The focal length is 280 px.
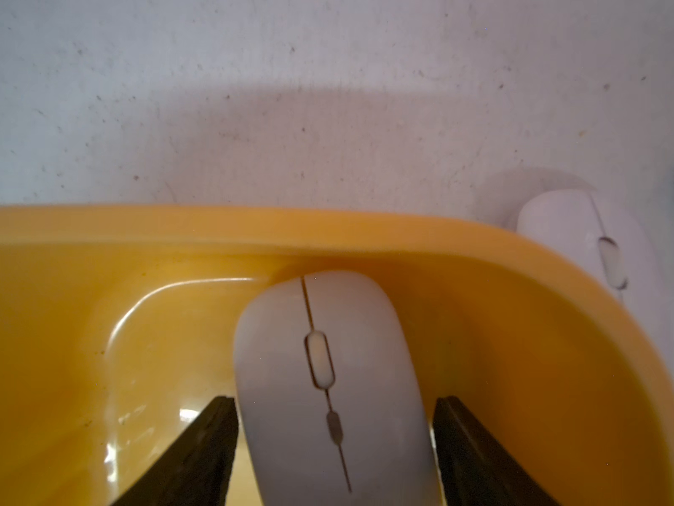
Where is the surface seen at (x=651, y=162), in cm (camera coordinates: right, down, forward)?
(13.0, -3.5, 11.3)

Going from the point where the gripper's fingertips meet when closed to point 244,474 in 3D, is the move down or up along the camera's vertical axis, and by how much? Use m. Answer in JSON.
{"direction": "down", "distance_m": 0.026}

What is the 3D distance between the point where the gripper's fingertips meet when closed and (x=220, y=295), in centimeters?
6.0

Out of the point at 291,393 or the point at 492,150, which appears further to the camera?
the point at 492,150

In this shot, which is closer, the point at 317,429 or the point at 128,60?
the point at 317,429

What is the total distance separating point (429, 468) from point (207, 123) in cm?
13.2

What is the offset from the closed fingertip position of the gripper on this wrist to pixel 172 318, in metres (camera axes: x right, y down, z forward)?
(-0.064, -0.028, 0.012)

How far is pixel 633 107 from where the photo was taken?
0.369ft

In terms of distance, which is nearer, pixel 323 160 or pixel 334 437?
pixel 334 437

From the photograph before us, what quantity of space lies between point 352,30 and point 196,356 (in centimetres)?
13.2

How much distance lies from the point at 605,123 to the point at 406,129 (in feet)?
0.272

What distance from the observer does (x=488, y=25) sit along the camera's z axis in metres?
0.111

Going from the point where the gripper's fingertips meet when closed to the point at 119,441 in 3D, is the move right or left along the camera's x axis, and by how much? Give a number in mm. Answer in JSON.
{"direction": "left", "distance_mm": 84}

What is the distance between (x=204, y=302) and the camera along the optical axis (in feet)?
0.351

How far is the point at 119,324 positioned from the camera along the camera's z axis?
0.345 ft

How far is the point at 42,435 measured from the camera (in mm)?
92

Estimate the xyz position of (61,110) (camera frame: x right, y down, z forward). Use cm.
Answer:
(-10.5, -5.1, 11.1)

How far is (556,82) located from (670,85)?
48 millimetres

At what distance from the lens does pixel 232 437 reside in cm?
8.9

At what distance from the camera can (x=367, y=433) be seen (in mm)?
75

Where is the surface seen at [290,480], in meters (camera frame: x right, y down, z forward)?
(-0.012, 0.056, 0.075)

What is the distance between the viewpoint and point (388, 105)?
0.364ft

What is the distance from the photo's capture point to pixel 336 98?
0.111 meters

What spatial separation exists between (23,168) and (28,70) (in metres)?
0.034

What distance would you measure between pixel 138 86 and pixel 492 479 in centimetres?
16.4
